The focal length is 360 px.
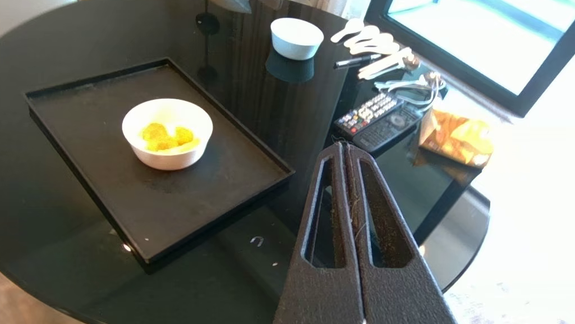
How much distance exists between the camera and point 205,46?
0.80 m

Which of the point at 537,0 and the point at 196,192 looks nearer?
the point at 196,192

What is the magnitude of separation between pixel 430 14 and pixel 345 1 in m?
0.61

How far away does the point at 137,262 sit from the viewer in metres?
0.43

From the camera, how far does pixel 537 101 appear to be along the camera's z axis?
1718 millimetres

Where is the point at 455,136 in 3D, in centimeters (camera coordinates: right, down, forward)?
(31.2, -4.8, 64.4)

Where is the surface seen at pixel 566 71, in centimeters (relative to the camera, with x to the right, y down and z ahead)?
(139.6, -45.6, 168.5)

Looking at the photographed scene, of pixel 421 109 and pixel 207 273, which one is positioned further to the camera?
pixel 421 109

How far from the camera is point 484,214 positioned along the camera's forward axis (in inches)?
22.91

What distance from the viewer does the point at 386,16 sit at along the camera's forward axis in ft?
7.11

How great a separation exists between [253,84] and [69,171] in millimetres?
355

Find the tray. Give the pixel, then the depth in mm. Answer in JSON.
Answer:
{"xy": [96, 100], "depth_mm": 608}

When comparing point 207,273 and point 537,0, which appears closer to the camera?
point 207,273

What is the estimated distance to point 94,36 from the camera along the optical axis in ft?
2.46

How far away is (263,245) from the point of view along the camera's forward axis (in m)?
0.47

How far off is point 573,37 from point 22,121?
2.02m

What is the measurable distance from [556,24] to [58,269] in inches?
80.20

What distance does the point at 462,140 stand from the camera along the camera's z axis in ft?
2.10

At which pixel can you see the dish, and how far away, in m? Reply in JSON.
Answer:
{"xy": [168, 132], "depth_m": 0.566}
